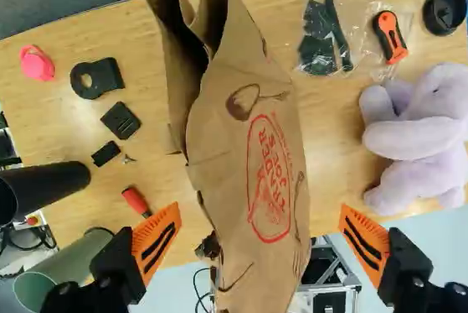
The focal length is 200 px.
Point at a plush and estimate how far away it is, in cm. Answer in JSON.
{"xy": [420, 123], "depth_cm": 30.2}
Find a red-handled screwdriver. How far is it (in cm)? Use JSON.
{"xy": [131, 195], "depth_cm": 45.2}
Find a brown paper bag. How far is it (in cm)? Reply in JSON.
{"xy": [236, 126], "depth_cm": 20.3}
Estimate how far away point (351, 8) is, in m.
0.407
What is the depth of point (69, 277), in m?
0.350
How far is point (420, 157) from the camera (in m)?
0.339
